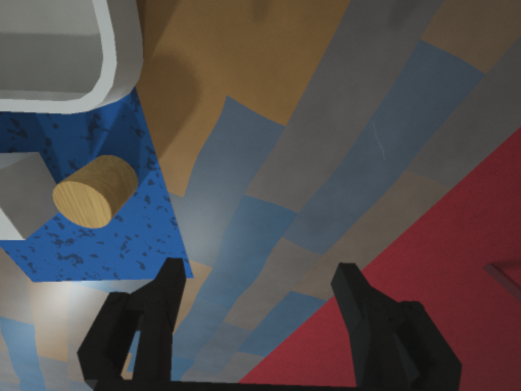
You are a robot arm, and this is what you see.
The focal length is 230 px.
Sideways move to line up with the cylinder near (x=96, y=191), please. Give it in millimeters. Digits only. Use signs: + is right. -111
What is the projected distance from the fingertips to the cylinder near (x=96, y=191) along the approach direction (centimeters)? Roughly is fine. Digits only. 7
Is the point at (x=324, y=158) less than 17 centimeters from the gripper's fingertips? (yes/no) Yes.
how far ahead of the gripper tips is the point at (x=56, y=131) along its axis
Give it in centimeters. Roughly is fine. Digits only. 12
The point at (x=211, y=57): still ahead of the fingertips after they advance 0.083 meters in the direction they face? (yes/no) Yes.
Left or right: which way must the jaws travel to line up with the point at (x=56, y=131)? left
